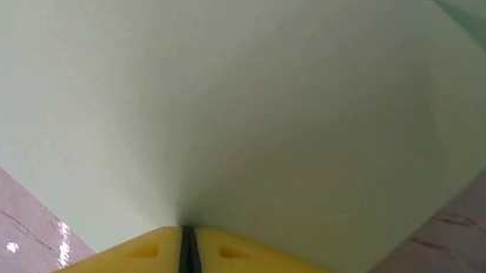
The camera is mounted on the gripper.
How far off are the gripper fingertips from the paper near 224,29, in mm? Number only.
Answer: 49
